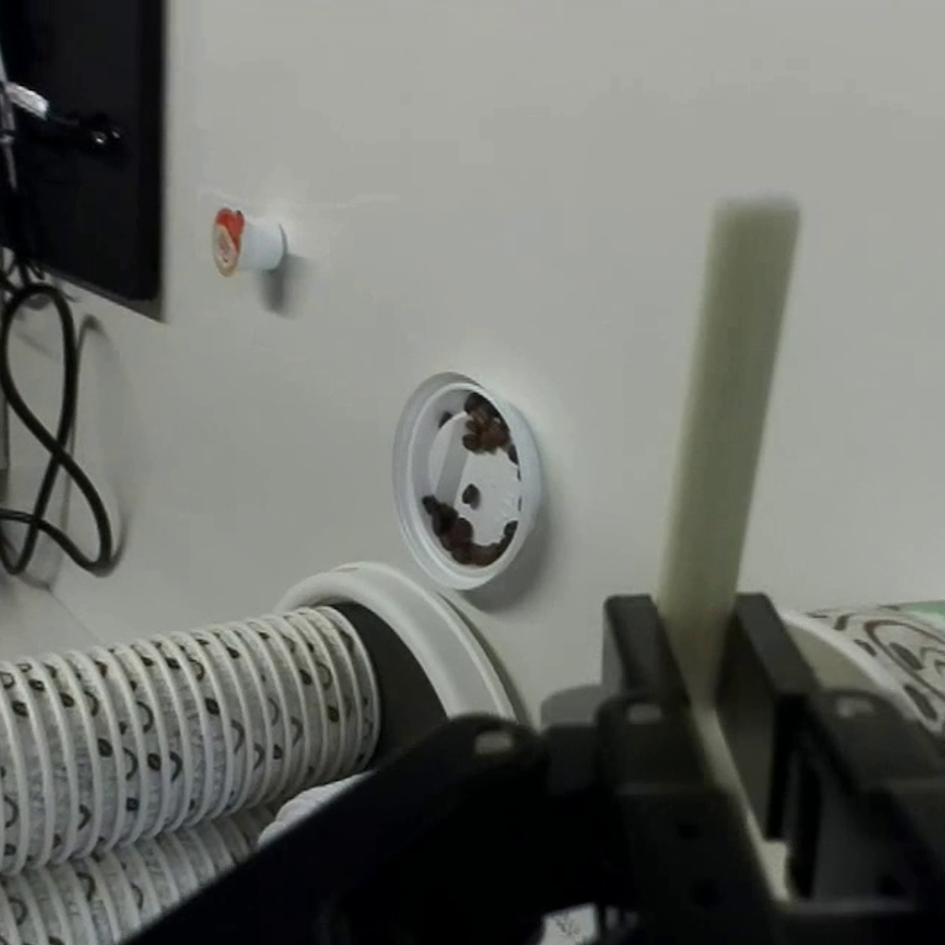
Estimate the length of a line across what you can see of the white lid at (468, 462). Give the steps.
Real size ~ 9.4 cm
Endpoints: (468, 379), (468, 589)
Size in pixels = 589 - 379 = 210 px
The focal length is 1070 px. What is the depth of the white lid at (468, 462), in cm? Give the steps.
Distance from the camera = focal length * real size / size in pixels = 1070 * 9.4 / 210 = 47.9 cm
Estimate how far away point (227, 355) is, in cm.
66.9
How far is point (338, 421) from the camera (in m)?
0.575
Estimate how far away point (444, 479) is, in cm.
50.0
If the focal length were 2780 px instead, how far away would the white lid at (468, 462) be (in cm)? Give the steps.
Distance from the camera = focal length * real size / size in pixels = 2780 * 9.4 / 210 = 124.4 cm
